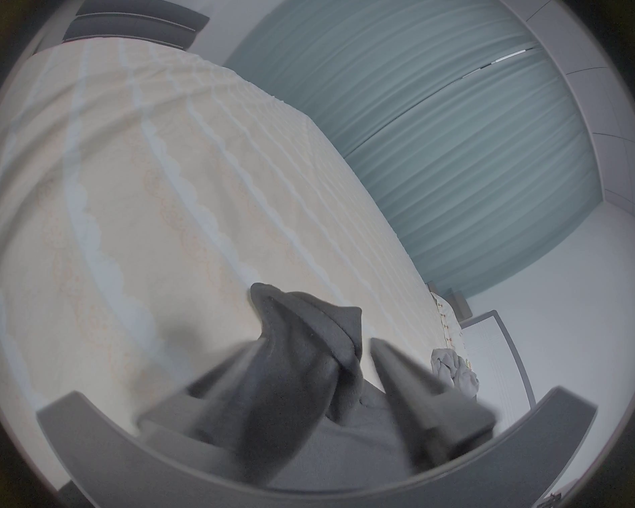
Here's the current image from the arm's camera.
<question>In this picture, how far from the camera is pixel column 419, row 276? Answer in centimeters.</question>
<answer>Roughly 99 centimeters.</answer>
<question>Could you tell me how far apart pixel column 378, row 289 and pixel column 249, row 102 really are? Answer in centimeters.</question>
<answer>Roughly 49 centimeters.</answer>
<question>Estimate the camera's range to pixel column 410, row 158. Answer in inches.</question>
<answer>Roughly 42 inches.</answer>
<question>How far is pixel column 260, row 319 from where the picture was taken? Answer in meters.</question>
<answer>Roughly 0.11 meters.</answer>
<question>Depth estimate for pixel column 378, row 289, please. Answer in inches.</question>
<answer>Roughly 12 inches.</answer>
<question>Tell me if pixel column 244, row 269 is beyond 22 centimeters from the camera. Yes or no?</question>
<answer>No.</answer>
